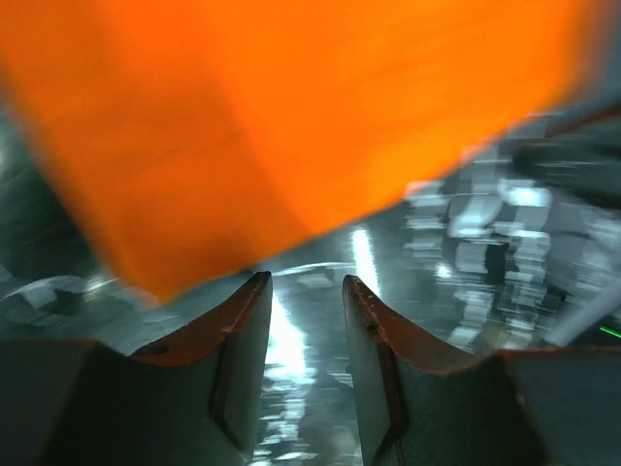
With the gripper as reference, the orange cloth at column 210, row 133 sits to the left.
